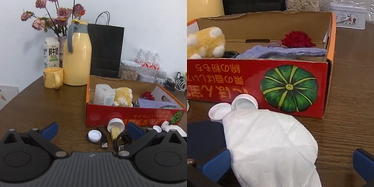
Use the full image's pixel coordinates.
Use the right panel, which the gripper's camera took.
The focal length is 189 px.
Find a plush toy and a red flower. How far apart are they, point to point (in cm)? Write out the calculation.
Plush toy: pixel (198, 44), depth ≈ 25.8 cm
Red flower: pixel (298, 40), depth ≈ 32.7 cm
Gap across the image ≈ 16.0 cm
Depth gap = 32.7 − 25.8 = 6.9 cm
Total distance = √(gap across the image² + depth gap²) = √(16.0² + 6.9²) = 17.4 cm
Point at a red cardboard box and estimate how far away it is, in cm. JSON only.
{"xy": [231, 84], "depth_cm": 20.1}
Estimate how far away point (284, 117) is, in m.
0.187
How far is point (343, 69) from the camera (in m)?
0.299
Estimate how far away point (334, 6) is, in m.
0.458
